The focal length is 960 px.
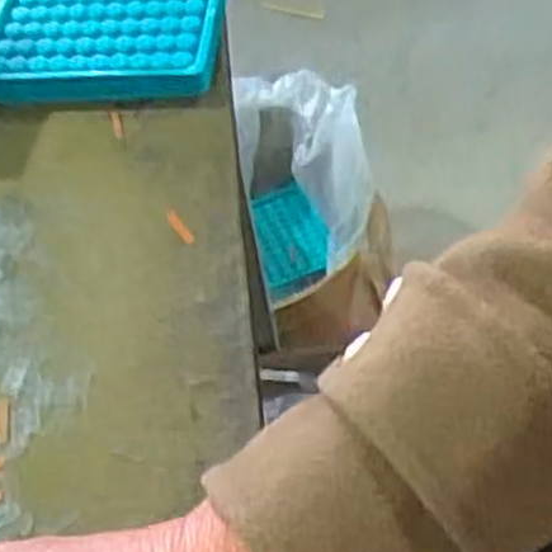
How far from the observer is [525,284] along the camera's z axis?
0.293 meters

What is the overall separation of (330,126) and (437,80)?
79.3 cm

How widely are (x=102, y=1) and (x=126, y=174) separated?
0.388 ft

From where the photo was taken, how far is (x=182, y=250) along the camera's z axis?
1.462 feet

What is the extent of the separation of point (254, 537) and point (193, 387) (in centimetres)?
14.1

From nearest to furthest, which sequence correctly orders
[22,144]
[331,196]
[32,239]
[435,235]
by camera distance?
[32,239]
[22,144]
[331,196]
[435,235]

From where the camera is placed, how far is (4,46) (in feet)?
1.735

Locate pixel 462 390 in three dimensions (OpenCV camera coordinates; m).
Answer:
(0.052, 0.032, 0.271)

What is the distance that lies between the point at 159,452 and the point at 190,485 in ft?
0.063

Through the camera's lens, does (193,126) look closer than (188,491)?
No

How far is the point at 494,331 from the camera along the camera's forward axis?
276 millimetres

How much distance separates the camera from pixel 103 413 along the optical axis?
394 millimetres

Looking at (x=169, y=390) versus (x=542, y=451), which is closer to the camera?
(x=542, y=451)

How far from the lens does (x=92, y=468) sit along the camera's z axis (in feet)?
1.244

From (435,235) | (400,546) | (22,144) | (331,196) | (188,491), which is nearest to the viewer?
(400,546)

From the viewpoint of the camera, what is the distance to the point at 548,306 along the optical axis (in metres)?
0.286

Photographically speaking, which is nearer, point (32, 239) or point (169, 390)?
point (169, 390)

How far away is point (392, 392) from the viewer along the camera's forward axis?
0.273m

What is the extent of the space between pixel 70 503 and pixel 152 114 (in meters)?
0.217

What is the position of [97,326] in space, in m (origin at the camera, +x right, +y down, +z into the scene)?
(-0.078, 0.022, 0.425)

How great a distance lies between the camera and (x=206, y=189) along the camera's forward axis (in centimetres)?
46.8

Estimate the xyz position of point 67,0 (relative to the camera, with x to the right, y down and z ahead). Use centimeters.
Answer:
(-11.8, -15.6, 54.4)

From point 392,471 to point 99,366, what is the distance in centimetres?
17.8
